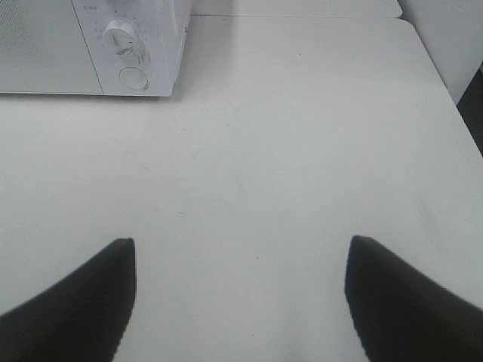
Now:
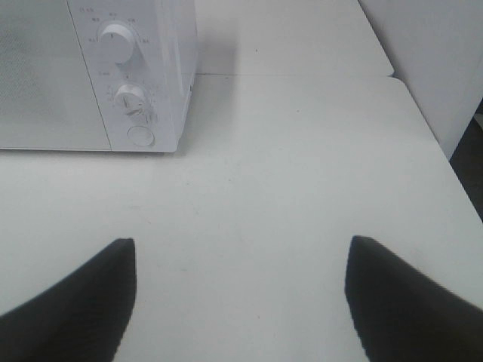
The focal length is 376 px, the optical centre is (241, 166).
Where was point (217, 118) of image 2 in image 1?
[214, 61]
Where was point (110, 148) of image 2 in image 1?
[102, 91]
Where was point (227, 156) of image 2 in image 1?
[225, 101]
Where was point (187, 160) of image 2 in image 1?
[183, 105]
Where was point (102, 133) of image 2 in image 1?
[92, 76]
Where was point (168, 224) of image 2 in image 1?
[164, 169]
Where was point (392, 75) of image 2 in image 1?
[400, 16]
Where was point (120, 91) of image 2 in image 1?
[108, 27]
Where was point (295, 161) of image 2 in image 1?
[295, 106]
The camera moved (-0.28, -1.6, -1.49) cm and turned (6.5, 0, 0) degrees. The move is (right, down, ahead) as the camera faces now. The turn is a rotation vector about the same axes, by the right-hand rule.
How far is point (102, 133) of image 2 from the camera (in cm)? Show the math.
Same point in image 1: (92, 76)
Lens distortion: small
With the camera's turn undone = (92, 76) rotated by (-6.5, 0, 0) degrees = (95, 120)
Disparity in y = 120 - 133 = -13 px
Pixels from centre = 120 - 166 = -46 px
Depth = (focal length × move down - pixels from centre × move ahead) / disparity = (376 × (-1.6) - (-46) × (-1.49)) / (-13) = (-601.6 - 68.54) / (-13) = -670.14 / (-13) = 51.5 cm
